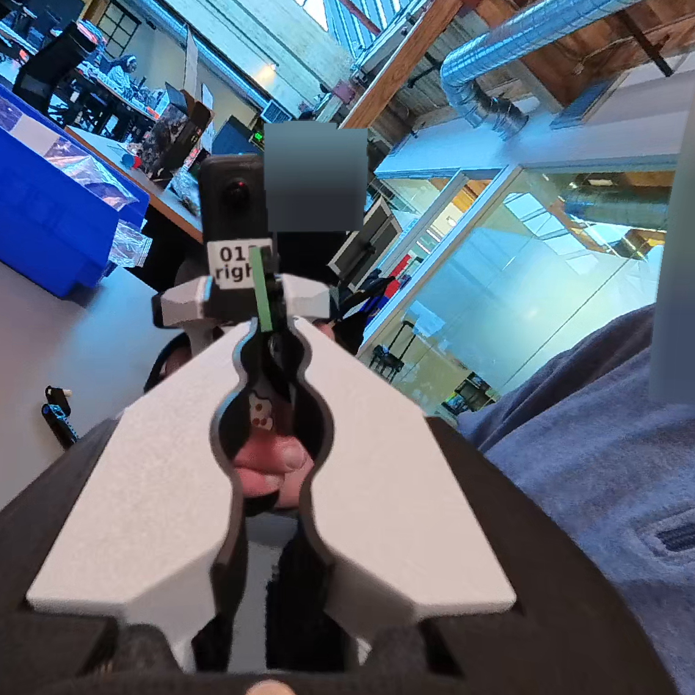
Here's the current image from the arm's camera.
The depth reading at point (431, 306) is 459.3 centimeters.
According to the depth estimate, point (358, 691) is 5.0 centimeters from the camera.
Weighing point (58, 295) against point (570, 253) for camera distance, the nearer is point (58, 295).
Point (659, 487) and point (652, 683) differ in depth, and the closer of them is point (652, 683).
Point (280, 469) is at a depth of 23.8 centimeters.
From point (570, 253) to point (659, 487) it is 413.4 centimeters.
